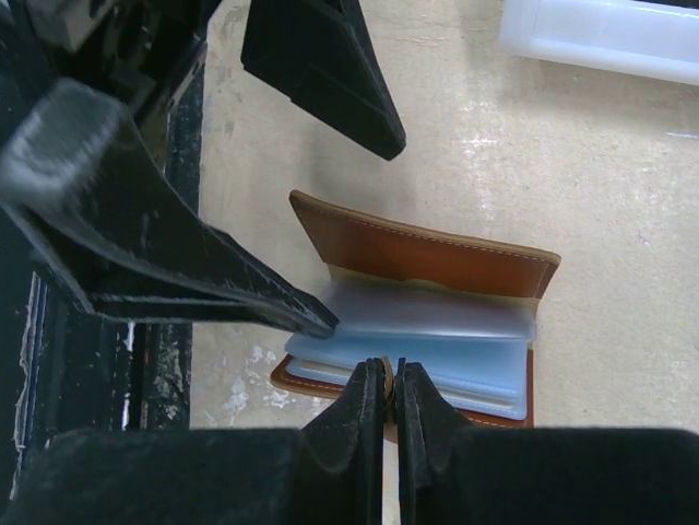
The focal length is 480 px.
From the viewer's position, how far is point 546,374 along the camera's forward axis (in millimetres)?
217

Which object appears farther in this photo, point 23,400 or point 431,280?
point 23,400

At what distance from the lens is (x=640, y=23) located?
0.626 feet

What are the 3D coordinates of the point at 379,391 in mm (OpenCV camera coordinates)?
(7, 29, 109)

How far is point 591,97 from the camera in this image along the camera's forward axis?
233 mm

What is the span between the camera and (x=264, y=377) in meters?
0.257

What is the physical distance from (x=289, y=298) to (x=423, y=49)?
0.592 ft

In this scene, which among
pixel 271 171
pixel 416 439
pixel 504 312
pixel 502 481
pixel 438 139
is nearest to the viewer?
pixel 502 481

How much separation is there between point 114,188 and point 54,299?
0.243m

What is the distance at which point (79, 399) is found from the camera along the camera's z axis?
0.921 ft

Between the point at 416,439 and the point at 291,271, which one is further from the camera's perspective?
the point at 291,271

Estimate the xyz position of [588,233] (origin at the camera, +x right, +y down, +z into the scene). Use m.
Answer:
(0.118, -0.014, 0.223)

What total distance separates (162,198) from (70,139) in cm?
2.8

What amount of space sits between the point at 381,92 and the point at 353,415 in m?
0.137

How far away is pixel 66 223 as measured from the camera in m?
0.085

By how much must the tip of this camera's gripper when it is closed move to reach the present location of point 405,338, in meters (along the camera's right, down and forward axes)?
(0.008, 0.001, 0.032)

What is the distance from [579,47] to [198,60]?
6.42 inches

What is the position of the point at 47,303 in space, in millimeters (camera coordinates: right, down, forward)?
(-175, 24, 294)

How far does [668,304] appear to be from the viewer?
0.207 metres

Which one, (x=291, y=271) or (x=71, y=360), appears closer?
(x=291, y=271)

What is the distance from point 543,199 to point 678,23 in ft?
0.302

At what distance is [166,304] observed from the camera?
0.531 feet

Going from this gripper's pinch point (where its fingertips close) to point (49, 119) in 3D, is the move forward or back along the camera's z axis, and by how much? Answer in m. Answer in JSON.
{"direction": "back", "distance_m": 0.066}

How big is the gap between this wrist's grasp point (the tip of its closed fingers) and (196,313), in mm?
69

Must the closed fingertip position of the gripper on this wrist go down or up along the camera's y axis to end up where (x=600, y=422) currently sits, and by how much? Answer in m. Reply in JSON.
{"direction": "down", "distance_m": 0.046}

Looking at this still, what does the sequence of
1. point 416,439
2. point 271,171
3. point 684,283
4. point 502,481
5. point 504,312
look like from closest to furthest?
point 502,481, point 416,439, point 504,312, point 684,283, point 271,171

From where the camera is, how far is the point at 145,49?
15.1 cm
